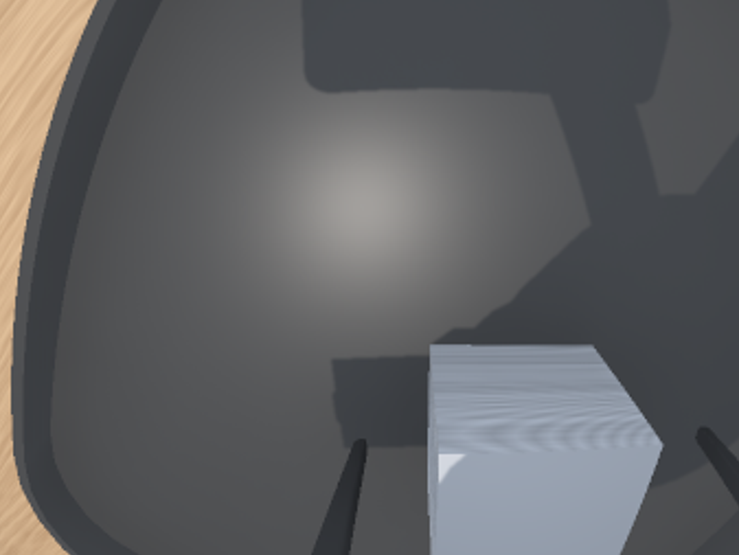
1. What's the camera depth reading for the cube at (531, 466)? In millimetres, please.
roughly 73 mm
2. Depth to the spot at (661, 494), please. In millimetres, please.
roughly 123 mm
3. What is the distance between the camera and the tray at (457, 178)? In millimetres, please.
roughly 101 mm
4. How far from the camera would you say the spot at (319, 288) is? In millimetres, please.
roughly 111 mm
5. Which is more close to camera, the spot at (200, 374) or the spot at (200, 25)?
the spot at (200, 25)
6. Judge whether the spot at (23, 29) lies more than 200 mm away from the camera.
no
